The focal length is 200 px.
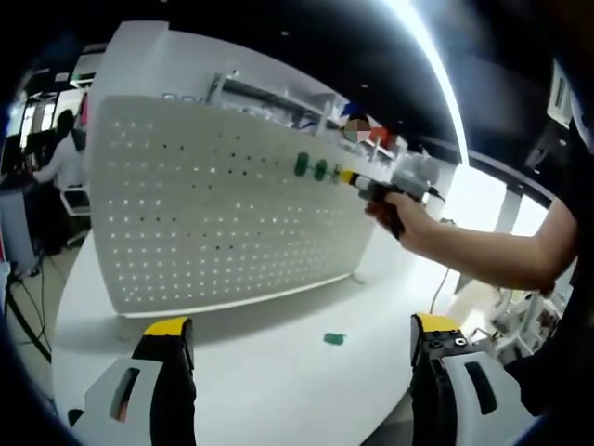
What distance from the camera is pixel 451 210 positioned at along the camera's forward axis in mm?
3976

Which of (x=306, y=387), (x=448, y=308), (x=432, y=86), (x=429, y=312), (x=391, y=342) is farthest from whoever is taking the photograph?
(x=432, y=86)

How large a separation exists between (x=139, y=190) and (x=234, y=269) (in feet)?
0.736

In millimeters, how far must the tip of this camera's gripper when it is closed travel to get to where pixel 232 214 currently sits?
223

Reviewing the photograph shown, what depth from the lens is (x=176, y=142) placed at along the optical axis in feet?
0.676

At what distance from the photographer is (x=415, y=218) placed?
0.266 metres

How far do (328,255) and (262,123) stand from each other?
0.376 metres

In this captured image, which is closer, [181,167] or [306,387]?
[181,167]

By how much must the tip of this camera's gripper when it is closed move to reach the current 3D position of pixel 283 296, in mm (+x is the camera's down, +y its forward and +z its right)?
(126, 354, -39)

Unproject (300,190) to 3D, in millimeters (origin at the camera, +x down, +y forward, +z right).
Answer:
(-68, 371, 1)

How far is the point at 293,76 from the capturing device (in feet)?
8.099

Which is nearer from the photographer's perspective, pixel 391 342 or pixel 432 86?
pixel 391 342

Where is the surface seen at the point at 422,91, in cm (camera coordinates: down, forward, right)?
(-217.3, 214.0, 197.3)

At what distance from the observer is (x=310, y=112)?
2616 mm

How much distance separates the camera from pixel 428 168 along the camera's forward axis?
25.6 centimetres

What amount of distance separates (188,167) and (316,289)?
45.3 cm

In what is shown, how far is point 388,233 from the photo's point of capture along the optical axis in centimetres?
141.3

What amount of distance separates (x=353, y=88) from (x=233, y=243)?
365.1cm

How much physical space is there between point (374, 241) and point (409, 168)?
0.914m

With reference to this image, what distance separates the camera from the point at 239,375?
246 mm

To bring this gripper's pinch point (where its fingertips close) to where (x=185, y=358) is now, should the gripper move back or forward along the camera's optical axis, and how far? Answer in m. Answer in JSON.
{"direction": "back", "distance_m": 0.063}

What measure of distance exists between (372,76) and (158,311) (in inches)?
137.93

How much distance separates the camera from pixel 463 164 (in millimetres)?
3666

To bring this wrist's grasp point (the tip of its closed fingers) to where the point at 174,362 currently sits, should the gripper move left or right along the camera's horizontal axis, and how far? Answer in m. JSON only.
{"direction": "left", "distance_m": 0.048}

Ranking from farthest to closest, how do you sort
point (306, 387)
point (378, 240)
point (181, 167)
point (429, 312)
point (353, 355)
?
point (378, 240)
point (429, 312)
point (353, 355)
point (306, 387)
point (181, 167)

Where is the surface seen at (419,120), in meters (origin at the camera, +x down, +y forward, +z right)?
(-2.214, 3.099, 2.495)

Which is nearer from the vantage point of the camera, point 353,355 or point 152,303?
point 152,303
